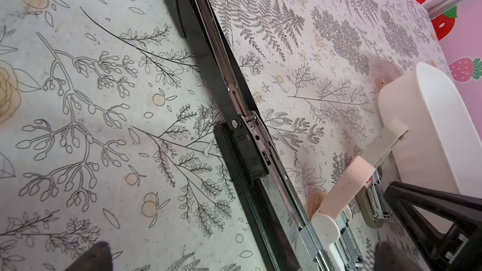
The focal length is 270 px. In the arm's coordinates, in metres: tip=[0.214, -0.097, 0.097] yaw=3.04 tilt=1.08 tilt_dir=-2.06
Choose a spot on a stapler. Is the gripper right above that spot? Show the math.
Stapler: at (311, 255)
Spot straight below the gripper: (153, 258)
Error right in the image ≈ 0.099 m
Error up in the image ≈ 0.000 m
Image right, in the arm's axes = (cos(yaw), sin(yaw)) = (cos(3.04), sin(3.04)) = (-0.995, 0.101)
Image up, in the arm's axes = (-sin(yaw), cos(yaw)) = (-0.101, -0.995)
Move = error right * image right + error up * image up = 0.099 * (-0.995, 0.101) + 0.000 * (-0.101, -0.995) = (-0.099, 0.010) m
New position = tip + move = (0.214, -0.097) + (-0.099, 0.010) = (0.115, -0.087) m
Length of the move = sqrt((-0.099)^2 + 0.010^2) = 0.100 m
Lined up (within 0.02 m)? 0.100 >= 0.02, so no
